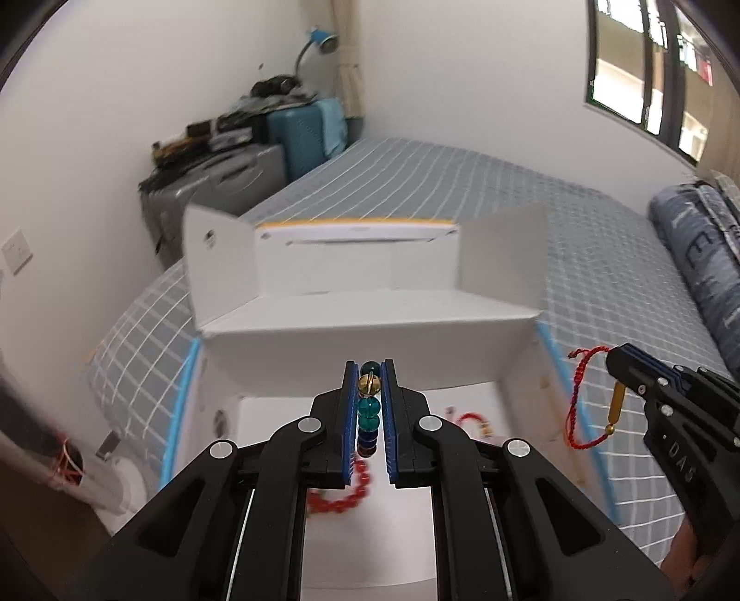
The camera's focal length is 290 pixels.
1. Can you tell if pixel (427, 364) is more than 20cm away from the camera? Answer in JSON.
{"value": true}
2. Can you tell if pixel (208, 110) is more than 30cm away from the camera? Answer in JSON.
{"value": true}
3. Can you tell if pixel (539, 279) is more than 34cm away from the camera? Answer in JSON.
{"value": false}
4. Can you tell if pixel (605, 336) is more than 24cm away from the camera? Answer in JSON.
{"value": true}
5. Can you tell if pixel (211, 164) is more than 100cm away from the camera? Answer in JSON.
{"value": false}
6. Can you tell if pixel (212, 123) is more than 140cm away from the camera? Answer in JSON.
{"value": false}
